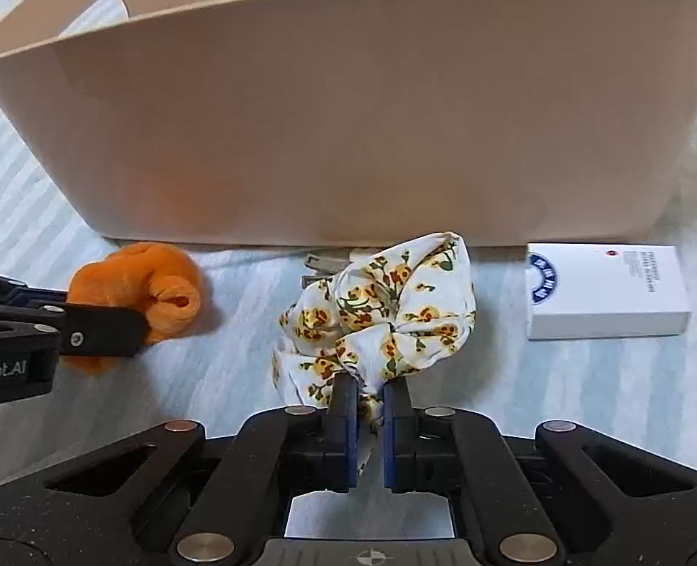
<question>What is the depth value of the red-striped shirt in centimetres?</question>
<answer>I can't tell, because I don't see any red-striped shirt.</answer>
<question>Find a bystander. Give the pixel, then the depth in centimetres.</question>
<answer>There isn't a bystander in this view.</answer>
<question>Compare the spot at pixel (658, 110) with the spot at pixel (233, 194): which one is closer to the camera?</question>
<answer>Between the spot at pixel (233, 194) and the spot at pixel (658, 110), the nearer to the camera turns out to be the spot at pixel (658, 110).</answer>
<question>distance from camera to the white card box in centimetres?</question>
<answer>The scene depth at the white card box is 18 cm.</answer>
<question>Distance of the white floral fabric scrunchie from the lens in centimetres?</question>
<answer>The white floral fabric scrunchie lies at roughly 14 cm from the camera.</answer>
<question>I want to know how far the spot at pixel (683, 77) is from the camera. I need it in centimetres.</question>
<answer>The camera sees the spot at pixel (683, 77) at a depth of 13 cm.</answer>
